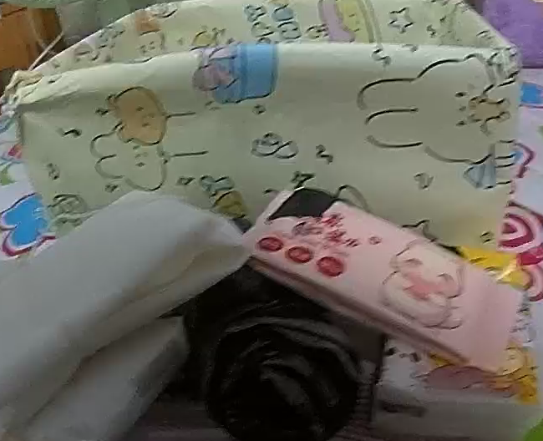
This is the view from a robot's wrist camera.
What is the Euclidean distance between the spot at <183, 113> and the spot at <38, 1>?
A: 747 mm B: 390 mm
B
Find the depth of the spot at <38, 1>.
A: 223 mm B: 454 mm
B
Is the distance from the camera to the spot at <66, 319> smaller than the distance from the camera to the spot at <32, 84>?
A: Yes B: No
A
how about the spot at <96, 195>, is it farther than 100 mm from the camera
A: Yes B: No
A
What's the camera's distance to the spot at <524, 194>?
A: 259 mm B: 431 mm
A
